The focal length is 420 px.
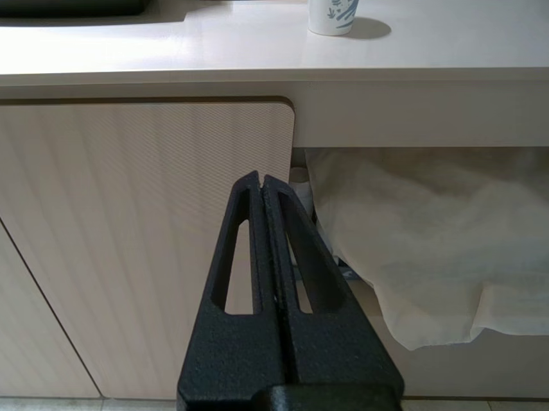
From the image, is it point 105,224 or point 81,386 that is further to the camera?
point 81,386

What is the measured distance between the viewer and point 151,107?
1.466 feet

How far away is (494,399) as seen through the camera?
1075 mm

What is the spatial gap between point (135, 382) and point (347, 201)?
2.048 feet

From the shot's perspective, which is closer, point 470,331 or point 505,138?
point 505,138

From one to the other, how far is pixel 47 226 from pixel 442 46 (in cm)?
55.8

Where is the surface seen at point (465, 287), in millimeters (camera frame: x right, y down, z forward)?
(357, 155, 829)

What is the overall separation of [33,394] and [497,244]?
107.2cm

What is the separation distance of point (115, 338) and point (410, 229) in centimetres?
59.0

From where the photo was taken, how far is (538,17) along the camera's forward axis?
1.851ft

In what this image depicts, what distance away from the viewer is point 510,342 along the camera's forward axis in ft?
2.883

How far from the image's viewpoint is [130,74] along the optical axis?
42.5 cm

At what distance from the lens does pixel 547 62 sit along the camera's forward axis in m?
0.469

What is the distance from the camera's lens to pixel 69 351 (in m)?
0.810

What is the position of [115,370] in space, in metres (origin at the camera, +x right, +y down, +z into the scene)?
(-0.346, 0.362, 0.872)

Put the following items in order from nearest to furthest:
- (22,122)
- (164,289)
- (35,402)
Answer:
(22,122)
(164,289)
(35,402)

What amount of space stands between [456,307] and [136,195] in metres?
0.623

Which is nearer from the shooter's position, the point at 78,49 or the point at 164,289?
the point at 78,49

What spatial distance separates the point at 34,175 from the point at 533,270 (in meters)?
0.848

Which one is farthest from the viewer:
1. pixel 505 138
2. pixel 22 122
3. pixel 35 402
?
pixel 35 402

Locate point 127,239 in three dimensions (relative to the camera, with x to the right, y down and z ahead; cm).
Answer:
(-21.5, 4.9, 58.7)

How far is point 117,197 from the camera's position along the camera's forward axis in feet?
1.746

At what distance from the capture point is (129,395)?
3.162ft
